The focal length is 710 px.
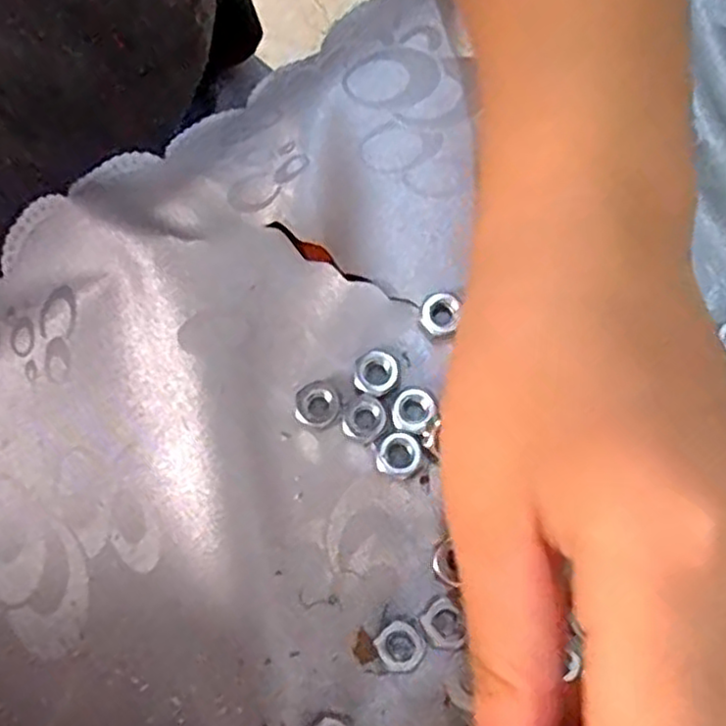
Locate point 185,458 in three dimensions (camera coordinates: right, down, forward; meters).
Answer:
(-0.052, 0.028, 0.208)

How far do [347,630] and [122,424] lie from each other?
0.089 meters

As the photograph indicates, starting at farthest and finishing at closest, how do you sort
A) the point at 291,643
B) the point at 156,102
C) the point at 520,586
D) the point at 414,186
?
the point at 156,102
the point at 414,186
the point at 291,643
the point at 520,586

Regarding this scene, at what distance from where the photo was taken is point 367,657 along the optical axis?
0.196 metres

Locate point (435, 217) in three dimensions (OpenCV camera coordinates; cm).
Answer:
(2.3, -4.6, 22.4)

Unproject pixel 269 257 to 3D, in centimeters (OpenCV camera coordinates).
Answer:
(-2.9, -3.3, 22.1)

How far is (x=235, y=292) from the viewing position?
21.8cm

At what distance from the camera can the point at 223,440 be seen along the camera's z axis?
209 mm

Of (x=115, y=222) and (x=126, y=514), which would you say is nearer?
(x=126, y=514)

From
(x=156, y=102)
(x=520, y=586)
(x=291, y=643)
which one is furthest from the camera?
(x=156, y=102)

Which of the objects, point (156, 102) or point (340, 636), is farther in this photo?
point (156, 102)

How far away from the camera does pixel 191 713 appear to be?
19.5 centimetres

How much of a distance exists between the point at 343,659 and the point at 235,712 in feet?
0.106

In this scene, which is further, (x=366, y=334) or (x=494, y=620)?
(x=366, y=334)

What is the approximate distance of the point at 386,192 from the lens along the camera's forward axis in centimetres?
22.5

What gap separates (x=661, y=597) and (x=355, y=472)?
0.115m

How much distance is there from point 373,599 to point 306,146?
140mm

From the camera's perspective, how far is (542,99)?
6.45 inches

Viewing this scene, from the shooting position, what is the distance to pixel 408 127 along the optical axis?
0.756 feet

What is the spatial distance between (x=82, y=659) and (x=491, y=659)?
124 mm

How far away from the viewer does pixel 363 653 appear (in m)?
0.196

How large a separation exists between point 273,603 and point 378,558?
0.032 meters

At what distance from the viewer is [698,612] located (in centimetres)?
10.3
